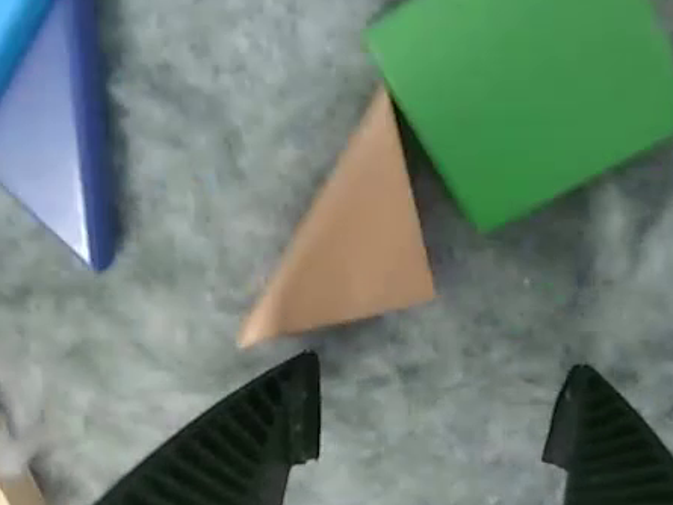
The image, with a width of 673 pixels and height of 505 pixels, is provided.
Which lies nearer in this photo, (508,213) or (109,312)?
(508,213)

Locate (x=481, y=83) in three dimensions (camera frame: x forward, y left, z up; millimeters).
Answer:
(98, -21, 24)

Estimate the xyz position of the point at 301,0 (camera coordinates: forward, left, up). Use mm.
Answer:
(103, 5, 37)

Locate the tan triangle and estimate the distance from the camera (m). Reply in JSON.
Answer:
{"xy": [344, 250], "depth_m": 0.111}

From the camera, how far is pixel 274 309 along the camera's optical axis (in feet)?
0.381

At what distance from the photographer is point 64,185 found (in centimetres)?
10.8

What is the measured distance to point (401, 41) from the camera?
9.7cm

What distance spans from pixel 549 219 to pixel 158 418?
0.269 ft

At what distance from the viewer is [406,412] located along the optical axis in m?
0.128

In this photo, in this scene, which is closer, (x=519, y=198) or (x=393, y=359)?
(x=519, y=198)

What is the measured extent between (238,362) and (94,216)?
1.43 inches

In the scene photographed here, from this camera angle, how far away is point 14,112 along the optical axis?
103mm

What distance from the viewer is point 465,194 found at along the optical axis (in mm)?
105

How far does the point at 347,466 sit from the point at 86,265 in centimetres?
6.2

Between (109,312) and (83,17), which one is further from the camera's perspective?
(109,312)

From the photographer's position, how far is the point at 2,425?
13.4 centimetres

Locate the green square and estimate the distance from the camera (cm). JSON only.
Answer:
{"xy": [534, 58], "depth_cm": 9.6}

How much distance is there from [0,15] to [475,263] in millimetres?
78

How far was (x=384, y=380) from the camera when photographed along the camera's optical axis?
12.6cm
